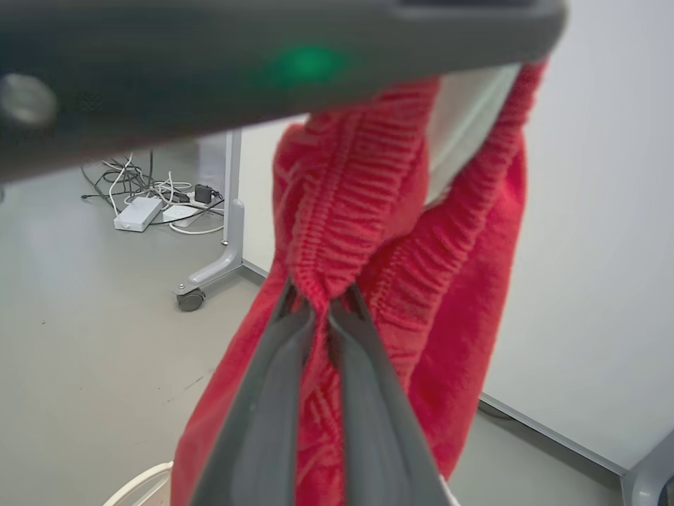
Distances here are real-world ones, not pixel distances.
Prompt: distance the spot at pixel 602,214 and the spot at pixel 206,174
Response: 157.3 centimeters.

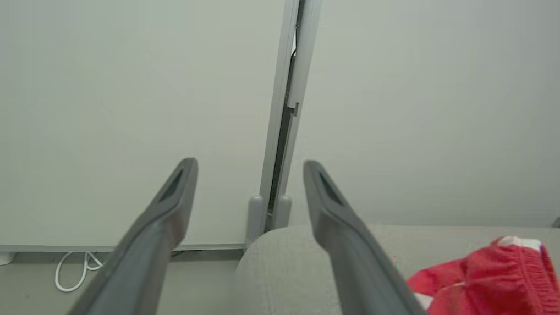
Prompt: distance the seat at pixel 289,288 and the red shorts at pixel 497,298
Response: 20.3 centimeters.

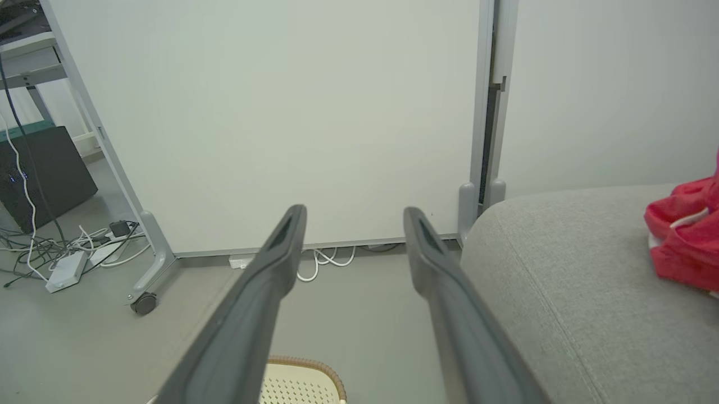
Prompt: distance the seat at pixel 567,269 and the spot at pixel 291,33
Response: 64.7 centimeters.

